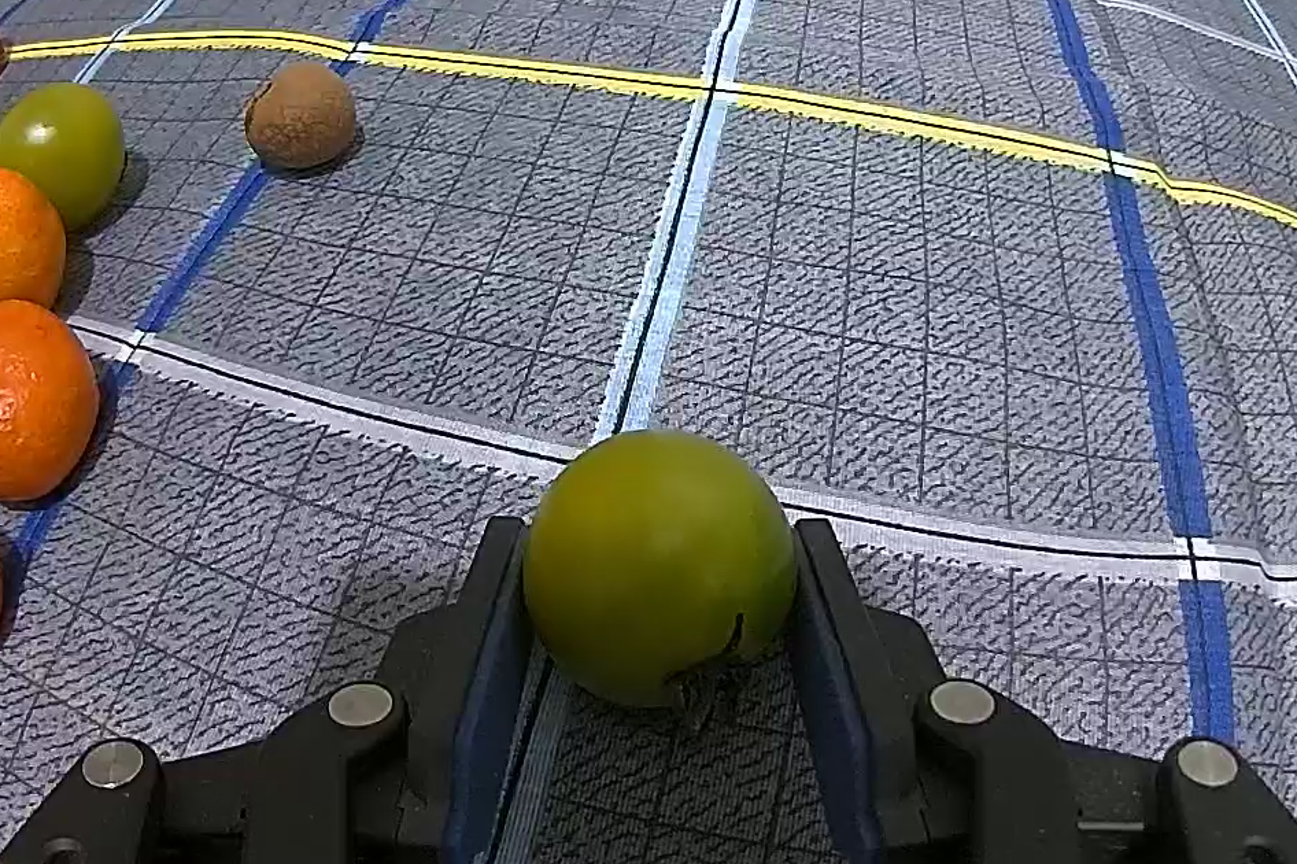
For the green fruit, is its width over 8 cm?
no
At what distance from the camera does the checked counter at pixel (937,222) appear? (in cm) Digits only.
17.8
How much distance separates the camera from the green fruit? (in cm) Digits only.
9.4
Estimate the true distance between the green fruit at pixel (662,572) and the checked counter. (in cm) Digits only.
11.6
